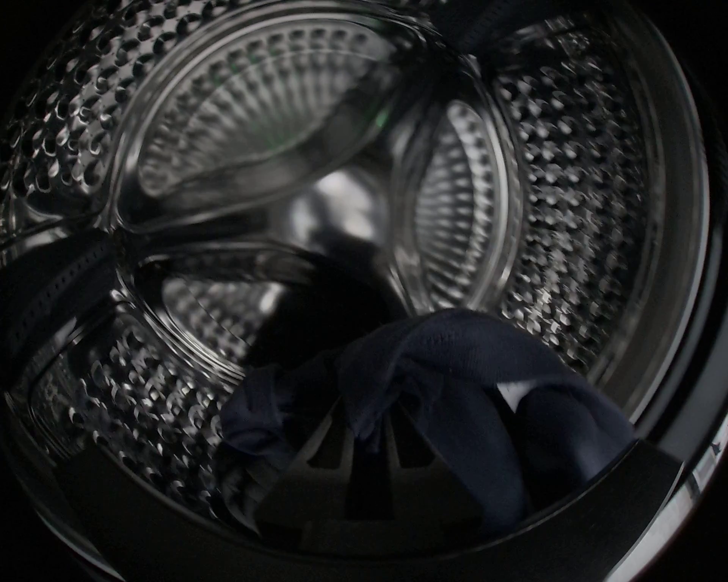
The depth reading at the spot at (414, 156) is 6 inches.
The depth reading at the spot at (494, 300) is 10 inches.
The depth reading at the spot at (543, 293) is 8 inches.
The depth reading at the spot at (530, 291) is 8 inches.
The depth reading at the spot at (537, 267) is 8 inches.
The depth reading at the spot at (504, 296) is 10 inches.
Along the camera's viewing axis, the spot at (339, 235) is 6 inches out.
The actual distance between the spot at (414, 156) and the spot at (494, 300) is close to 9 inches.
